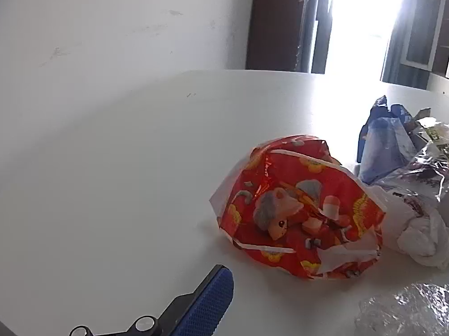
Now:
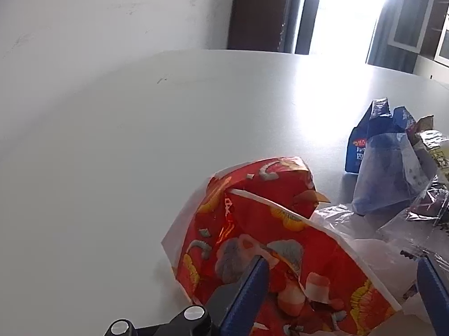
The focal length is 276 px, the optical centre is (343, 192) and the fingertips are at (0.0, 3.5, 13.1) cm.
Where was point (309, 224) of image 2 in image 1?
[326, 165]
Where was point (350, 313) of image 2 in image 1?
[353, 220]
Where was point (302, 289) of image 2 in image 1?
[321, 212]
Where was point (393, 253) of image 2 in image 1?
[387, 191]
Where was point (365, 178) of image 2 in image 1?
[368, 153]
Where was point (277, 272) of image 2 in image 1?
[301, 211]
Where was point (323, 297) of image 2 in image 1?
[335, 215]
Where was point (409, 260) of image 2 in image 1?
[399, 198]
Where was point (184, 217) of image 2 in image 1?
[230, 179]
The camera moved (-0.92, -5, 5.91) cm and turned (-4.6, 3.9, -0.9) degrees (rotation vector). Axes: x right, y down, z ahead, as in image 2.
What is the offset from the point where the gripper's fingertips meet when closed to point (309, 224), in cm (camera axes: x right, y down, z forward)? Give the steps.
Match in image 1: (326, 165)
Lens distortion: small
Corrected for the turn = (326, 165) rotated by (4.6, -3.9, 0.9) degrees = (307, 142)
Disparity in y = 142 - 224 = -82 px
Pixels from centre = 142 - 192 = -50 px
Depth = (focal length * move down - pixels from centre * move ahead) / disparity = (276 * (-5) - (-50) * 5.91) / (-82) = (-1380 - (-295.5)) / (-82) = -1084.5 / (-82) = 13.2 cm
Right of the camera = (x - centre x) * depth / focal length = (309 - 343) * 13.2 / 276 = -1.6 cm
Down from the camera = (y - centre y) * depth / focal length = (224 - 192) * 13.2 / 276 = 1.5 cm
Offset = (right, down, depth) - fingertips = (-1.6, 1.5, 13.2) - (0.0, 3.5, 13.1) = (-1.6, -2.0, 0.1) cm
Between the fingers? maybe
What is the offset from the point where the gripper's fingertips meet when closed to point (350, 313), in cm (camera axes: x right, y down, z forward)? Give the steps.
Match in image 1: (353, 220)
Lens distortion: too large to triangulate
Depth by eye ≈ 11.2 cm
Right of the camera ≈ 0.3 cm
Down from the camera ≈ 5.3 cm
Offset = (right, down, depth) - fingertips = (0.3, 5.3, 11.2) - (0.0, 3.5, 13.1) = (0.3, 1.8, -1.9) cm
Between the fingers? maybe
